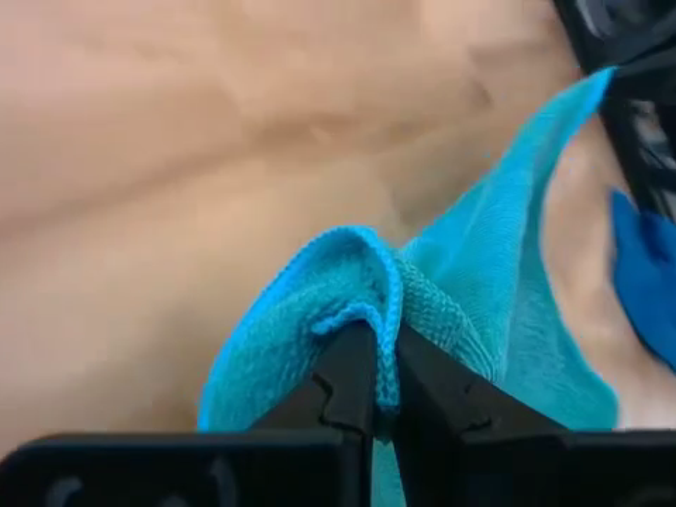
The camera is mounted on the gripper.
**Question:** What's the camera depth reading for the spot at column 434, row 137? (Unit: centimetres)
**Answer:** 25.6 centimetres

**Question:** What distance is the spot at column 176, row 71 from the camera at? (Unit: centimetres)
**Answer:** 15.2 centimetres

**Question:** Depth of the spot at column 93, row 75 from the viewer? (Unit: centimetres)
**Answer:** 13.2 centimetres

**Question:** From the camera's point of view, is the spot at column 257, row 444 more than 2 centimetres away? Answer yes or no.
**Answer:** yes

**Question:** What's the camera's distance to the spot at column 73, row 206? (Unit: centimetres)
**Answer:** 12.0 centimetres

